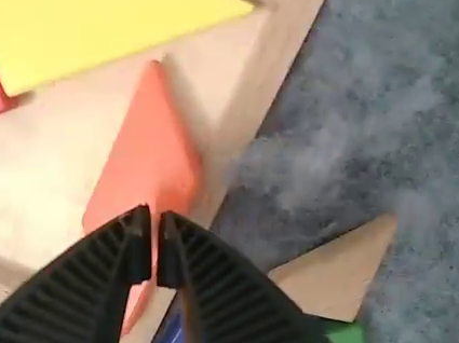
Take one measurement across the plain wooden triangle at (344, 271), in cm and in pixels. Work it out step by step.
Physical span ≈ 2.1 cm
Edges: (329, 242), (361, 304)
Span in pixels = √((361 - 329)² + (304 - 242)²) = 70 px
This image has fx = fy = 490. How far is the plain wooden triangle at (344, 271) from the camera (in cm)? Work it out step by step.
Depth = focal length × physical span / span in pixels = 490 × 2.1 / 70 = 14.7 cm
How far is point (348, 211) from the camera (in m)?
0.146
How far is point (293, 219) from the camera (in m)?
0.147
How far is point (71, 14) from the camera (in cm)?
12.4
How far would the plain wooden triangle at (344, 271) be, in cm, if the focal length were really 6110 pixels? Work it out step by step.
Depth = focal length × physical span / span in pixels = 6110 × 2.1 / 70 = 183.3 cm
